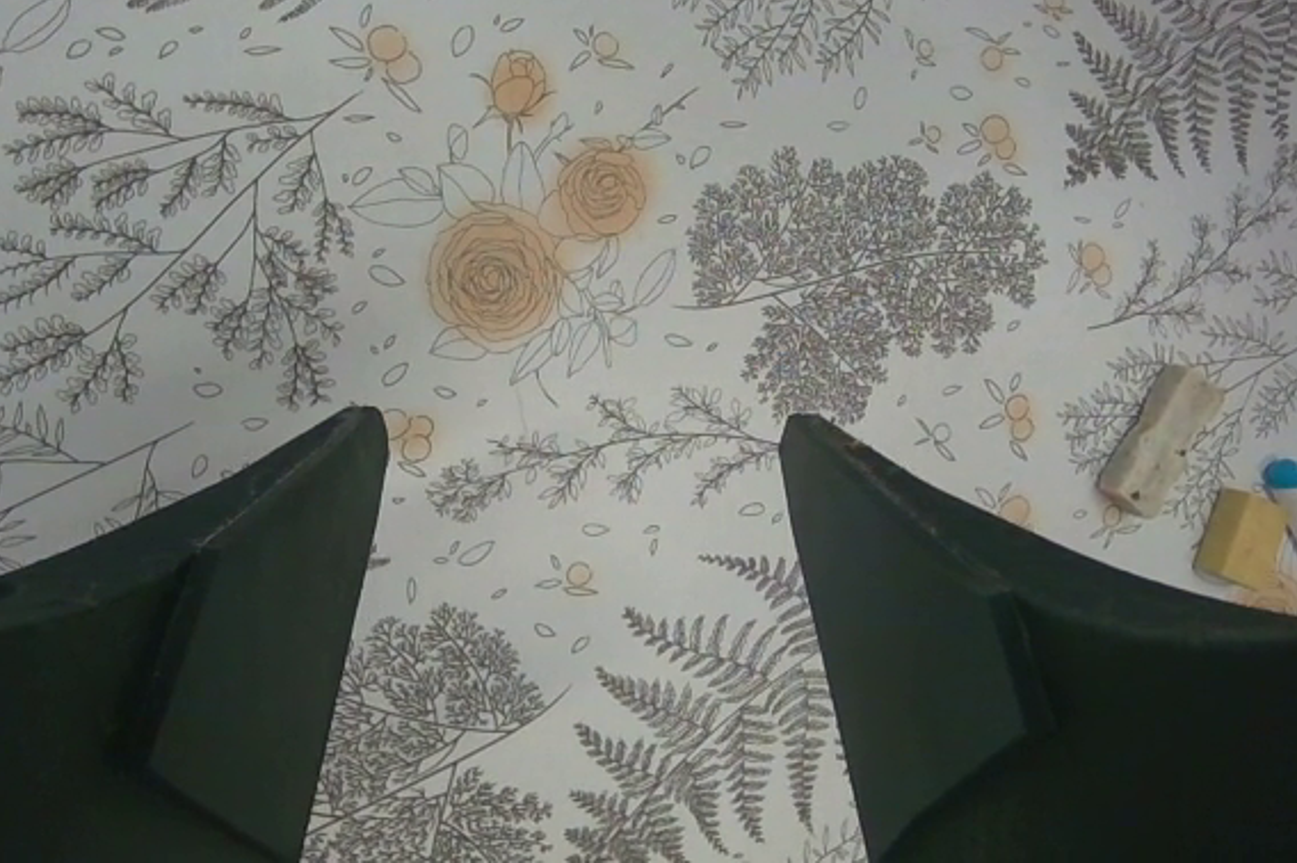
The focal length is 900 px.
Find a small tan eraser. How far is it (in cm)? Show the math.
Location: (1243, 530)
Opposite edges: (1231, 579), (1260, 495)
Size in the image = √((1260 − 1231)² + (579 − 495)²) = 89 px
True size ≈ 3.3 cm
Distance = focal length × true size ÷ size in the image = 900 × 3.3 ÷ 89 = 33.4 cm
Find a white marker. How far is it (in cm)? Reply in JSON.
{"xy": [1289, 485], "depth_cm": 33.2}
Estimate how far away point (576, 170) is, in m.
0.27
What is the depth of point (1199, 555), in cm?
33.0
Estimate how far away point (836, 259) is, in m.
0.29
